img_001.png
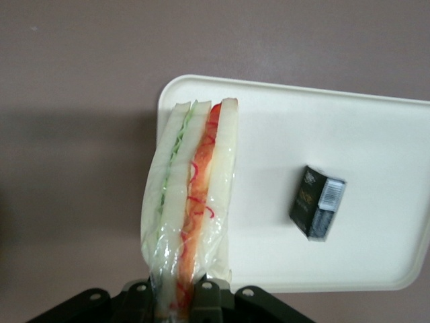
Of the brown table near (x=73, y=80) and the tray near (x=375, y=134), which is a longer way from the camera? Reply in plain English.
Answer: Out of the brown table near (x=73, y=80) and the tray near (x=375, y=134), the one further from the camera is the tray.
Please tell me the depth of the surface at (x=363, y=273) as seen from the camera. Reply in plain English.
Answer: Measured from the camera, the surface at (x=363, y=273) is 369 mm away.
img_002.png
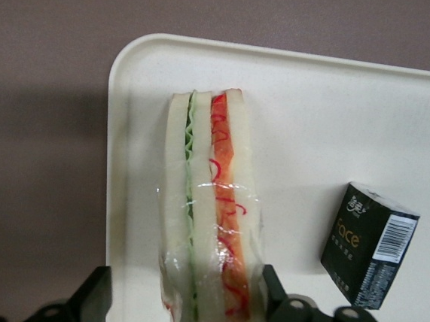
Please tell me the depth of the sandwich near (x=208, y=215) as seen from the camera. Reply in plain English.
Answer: The sandwich near (x=208, y=215) has a depth from the camera of 136 mm.
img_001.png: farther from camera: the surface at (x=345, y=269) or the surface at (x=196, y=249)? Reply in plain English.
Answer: As for the surface at (x=345, y=269) and the surface at (x=196, y=249), the farther away is the surface at (x=345, y=269).
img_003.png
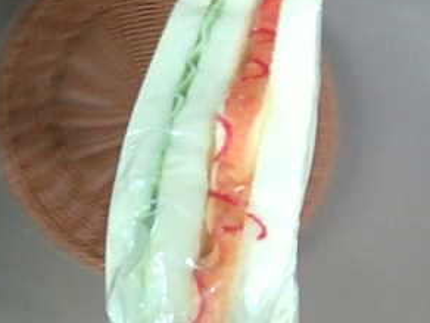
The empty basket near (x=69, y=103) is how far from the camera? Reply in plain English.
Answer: Along the camera's viewing axis, the empty basket near (x=69, y=103) is 534 mm out.
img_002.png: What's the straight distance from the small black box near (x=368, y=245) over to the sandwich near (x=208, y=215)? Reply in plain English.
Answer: The segment joining the small black box near (x=368, y=245) and the sandwich near (x=208, y=215) has a length of 113 mm.
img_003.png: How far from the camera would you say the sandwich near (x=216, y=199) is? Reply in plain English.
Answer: The estimated depth of the sandwich near (x=216, y=199) from the camera is 129 mm.
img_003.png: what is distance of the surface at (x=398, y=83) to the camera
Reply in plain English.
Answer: The estimated depth of the surface at (x=398, y=83) from the camera is 495 mm.
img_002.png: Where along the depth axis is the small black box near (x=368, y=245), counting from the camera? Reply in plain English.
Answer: Seen from the camera, the small black box near (x=368, y=245) lies at a depth of 180 mm.
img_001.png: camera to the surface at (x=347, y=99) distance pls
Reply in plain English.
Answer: The surface at (x=347, y=99) appears at a camera distance of 307 mm.
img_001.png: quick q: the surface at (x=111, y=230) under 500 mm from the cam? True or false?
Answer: true
